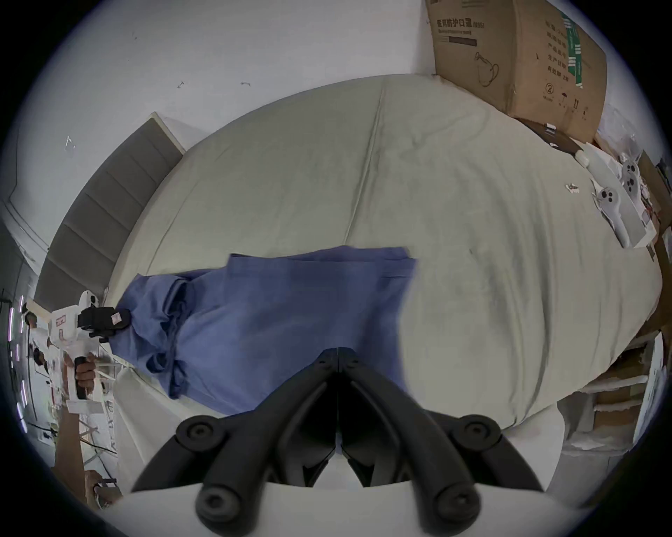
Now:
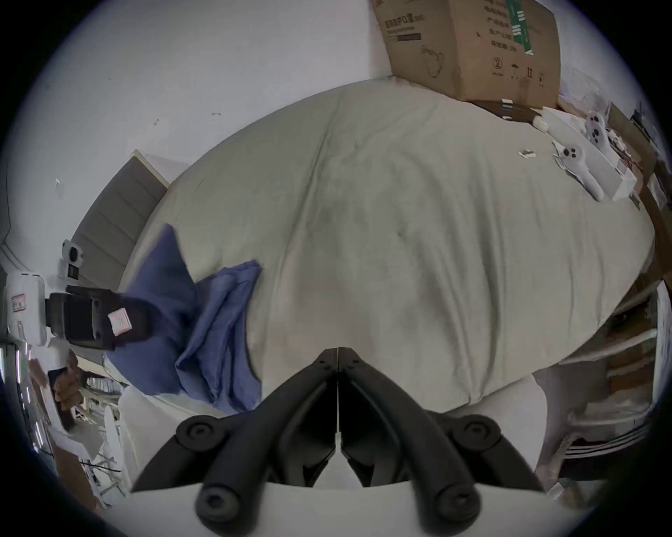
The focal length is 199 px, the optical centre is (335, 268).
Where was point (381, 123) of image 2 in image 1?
[436, 122]
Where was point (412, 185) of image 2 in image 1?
[479, 198]
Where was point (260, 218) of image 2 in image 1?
[303, 202]
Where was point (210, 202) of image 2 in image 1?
[235, 175]
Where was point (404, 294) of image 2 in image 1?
[476, 318]
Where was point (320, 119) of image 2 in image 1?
[365, 105]
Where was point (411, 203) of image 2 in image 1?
[480, 219]
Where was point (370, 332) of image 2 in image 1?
[441, 355]
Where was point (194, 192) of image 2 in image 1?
[215, 163]
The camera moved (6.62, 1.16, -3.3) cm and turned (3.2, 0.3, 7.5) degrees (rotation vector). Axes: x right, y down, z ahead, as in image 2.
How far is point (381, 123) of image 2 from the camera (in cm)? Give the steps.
Same point in image 1: (436, 122)
Lens distortion: too large to triangulate
Depth ≈ 35.2 cm
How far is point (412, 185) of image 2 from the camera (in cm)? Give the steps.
Same point in image 1: (479, 198)
Lens distortion: too large to triangulate
Depth ≈ 23.7 cm
